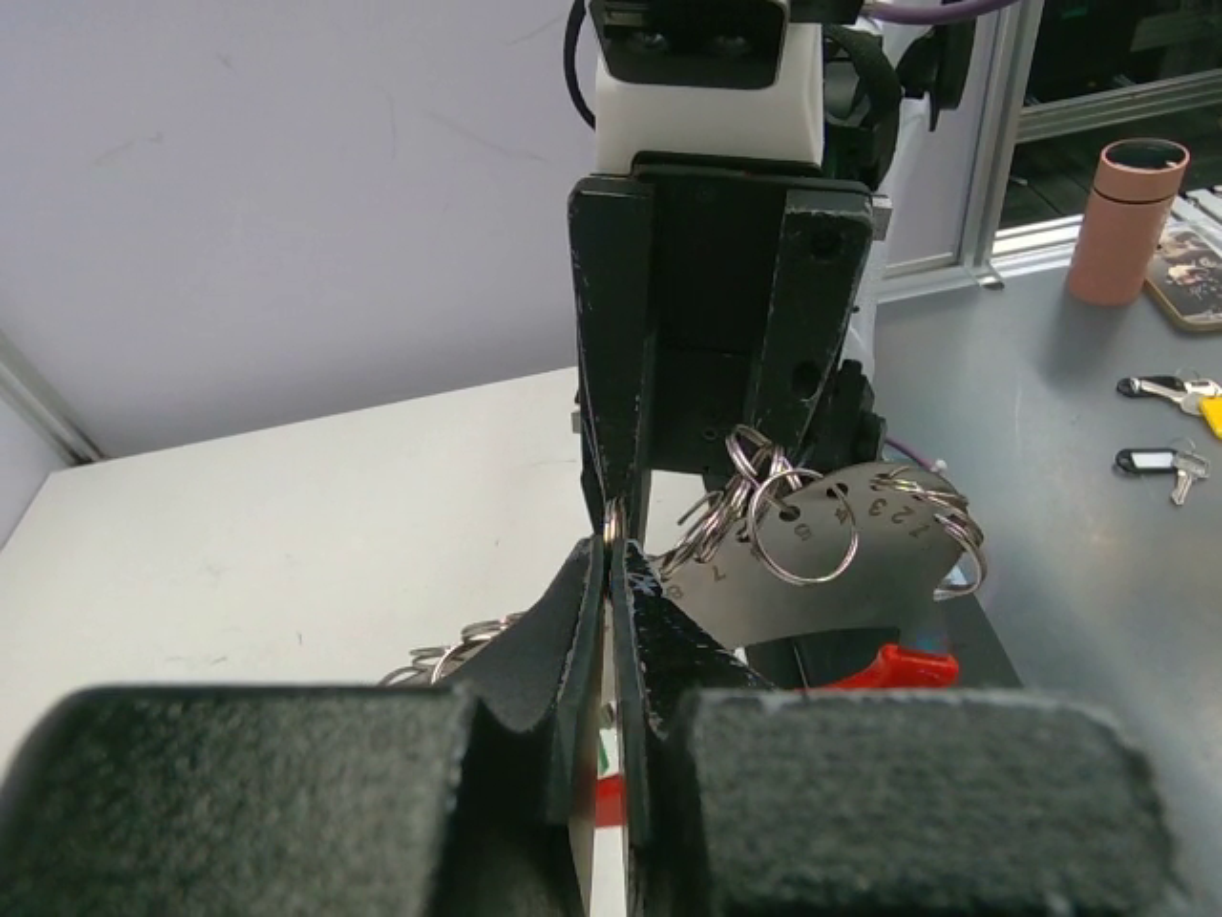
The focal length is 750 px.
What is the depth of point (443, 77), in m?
0.636
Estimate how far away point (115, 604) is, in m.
0.656
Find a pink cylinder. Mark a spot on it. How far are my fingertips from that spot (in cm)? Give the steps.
Where the fingertips would meet: pixel (606, 556), depth ≈ 14.9 cm
Pink cylinder: pixel (1138, 176), depth ≈ 62.0 cm
Forward = object depth - fingertip depth = 62.0 - 14.9 = 47.1 cm
Right of the fingertips ≈ 44.0 cm
Down from the fingertips ≈ -26.3 cm
Total distance = √(forward² + right² + down²) = √(47.1² + 44.0² + (-26.3)²) = 69.6 cm
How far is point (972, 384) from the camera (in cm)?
66.5
